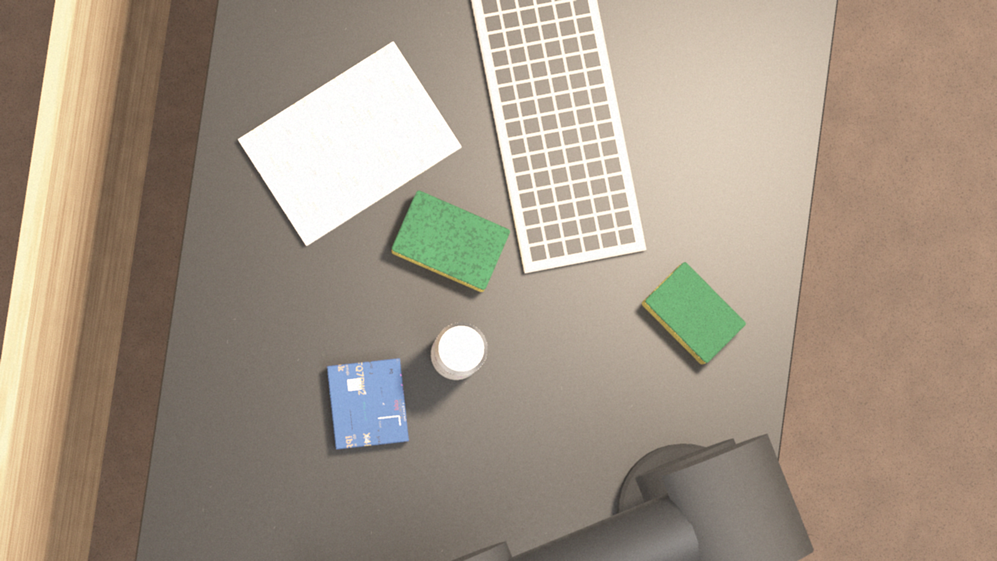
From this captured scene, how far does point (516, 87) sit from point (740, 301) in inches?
12.84

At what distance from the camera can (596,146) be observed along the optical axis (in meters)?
2.87

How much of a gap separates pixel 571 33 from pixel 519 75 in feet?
0.23

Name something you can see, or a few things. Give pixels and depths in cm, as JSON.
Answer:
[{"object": "sponge", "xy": [450, 240], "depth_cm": 283.3}]

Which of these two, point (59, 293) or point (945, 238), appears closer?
point (59, 293)

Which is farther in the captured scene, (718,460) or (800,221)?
(800,221)

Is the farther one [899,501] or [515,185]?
[899,501]

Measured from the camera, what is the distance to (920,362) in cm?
372.0

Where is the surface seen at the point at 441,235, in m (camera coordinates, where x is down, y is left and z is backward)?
(-0.047, 0.059, -2.833)

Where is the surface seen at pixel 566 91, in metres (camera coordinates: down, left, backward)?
(-0.199, -0.072, -2.875)

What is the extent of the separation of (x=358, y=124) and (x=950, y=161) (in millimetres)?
1166

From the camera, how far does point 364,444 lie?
2.83 metres

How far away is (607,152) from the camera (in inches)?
112.99

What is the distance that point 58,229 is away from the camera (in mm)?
2791

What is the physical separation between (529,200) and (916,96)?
3.445 feet

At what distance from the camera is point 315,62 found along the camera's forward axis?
2.88 m

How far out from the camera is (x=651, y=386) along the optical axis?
2872mm

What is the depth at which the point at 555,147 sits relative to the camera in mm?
2870
